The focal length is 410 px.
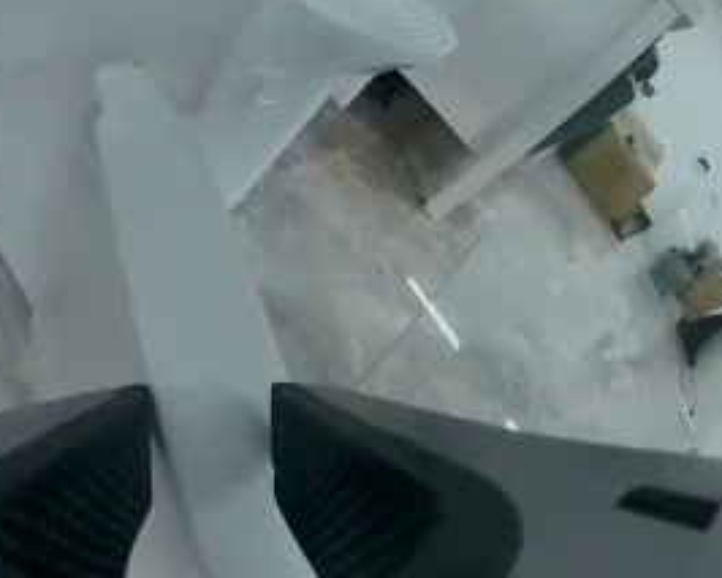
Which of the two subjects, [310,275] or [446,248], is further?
[446,248]

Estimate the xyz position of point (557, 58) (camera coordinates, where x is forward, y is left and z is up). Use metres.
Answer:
(0.838, -0.468, 0.474)

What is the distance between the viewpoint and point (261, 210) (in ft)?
2.31

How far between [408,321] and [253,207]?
38.5 cm

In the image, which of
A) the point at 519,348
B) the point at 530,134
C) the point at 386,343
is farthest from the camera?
the point at 519,348

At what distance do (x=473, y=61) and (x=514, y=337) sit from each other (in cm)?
70.3

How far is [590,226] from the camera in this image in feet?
7.94

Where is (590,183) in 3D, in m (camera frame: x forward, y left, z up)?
(2.758, -1.579, 0.634)

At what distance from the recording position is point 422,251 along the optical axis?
102.2 cm

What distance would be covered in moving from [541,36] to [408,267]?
595 mm

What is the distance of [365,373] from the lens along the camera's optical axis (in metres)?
0.72

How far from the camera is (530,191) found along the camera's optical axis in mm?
1913

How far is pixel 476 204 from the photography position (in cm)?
139.8

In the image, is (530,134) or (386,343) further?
(530,134)

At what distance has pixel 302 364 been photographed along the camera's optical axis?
62.8 centimetres

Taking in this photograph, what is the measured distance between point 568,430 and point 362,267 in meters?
0.78

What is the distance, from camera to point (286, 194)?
770mm

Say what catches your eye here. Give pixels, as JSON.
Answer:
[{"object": "open cabinet door", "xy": [175, 283]}]
